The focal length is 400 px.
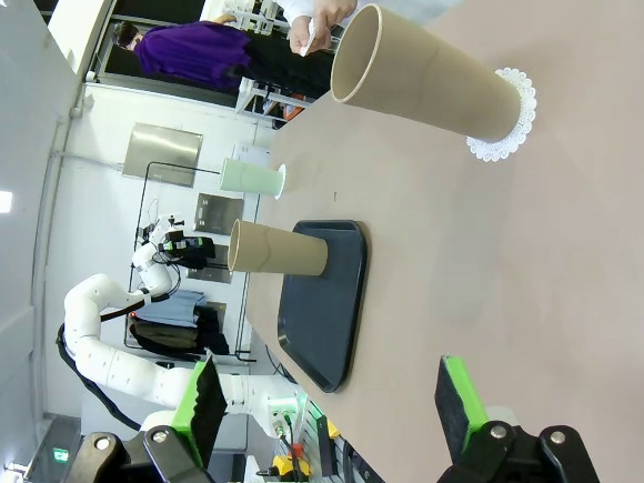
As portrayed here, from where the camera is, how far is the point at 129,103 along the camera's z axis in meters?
4.045

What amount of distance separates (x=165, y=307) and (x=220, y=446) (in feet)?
5.865

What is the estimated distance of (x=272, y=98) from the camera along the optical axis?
318.2cm

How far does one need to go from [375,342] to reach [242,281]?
13.593ft

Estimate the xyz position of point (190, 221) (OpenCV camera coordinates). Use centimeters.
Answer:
(-143.9, -22.5, 425.6)

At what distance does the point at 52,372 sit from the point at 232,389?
4007 mm

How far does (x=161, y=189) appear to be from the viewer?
4150 millimetres

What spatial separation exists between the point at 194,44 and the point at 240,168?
5.086 feet

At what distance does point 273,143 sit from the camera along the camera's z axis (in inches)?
48.19

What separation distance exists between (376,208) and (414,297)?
0.160 meters

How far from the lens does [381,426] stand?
17.94 inches

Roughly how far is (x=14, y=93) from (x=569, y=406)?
3655 mm

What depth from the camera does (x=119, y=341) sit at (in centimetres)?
398.6

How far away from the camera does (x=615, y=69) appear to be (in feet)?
0.745

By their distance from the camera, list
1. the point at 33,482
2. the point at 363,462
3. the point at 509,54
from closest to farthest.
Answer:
the point at 509,54 → the point at 363,462 → the point at 33,482

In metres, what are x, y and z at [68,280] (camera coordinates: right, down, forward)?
(-2.772, 0.401, 3.793)

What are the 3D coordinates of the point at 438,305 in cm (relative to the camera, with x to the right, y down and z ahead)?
(12.1, 6.7, 40.4)

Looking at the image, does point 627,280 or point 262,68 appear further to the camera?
point 262,68

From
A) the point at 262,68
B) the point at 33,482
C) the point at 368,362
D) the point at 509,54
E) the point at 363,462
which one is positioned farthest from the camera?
the point at 33,482

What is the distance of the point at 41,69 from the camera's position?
2752 millimetres

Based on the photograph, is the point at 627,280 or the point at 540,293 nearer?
the point at 627,280

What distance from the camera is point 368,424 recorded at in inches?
19.17

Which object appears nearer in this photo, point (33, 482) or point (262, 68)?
point (262, 68)
